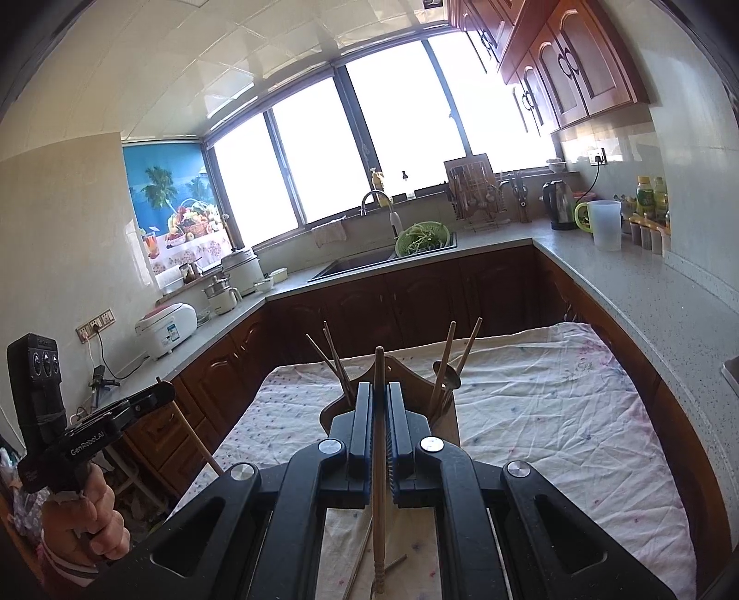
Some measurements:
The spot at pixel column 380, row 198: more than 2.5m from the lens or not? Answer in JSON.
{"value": false}
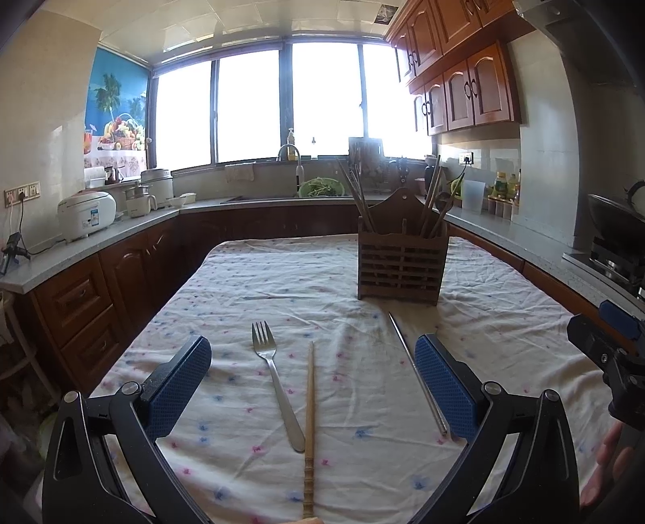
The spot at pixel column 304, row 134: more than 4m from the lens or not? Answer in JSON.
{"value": false}
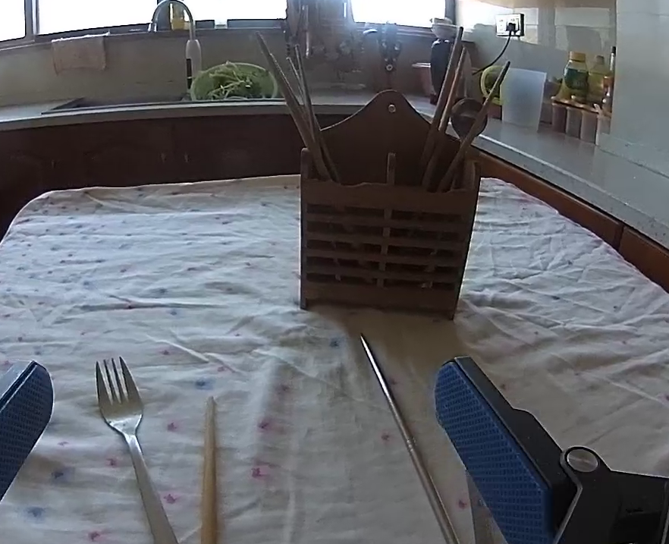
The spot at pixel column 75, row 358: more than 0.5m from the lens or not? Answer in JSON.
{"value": false}
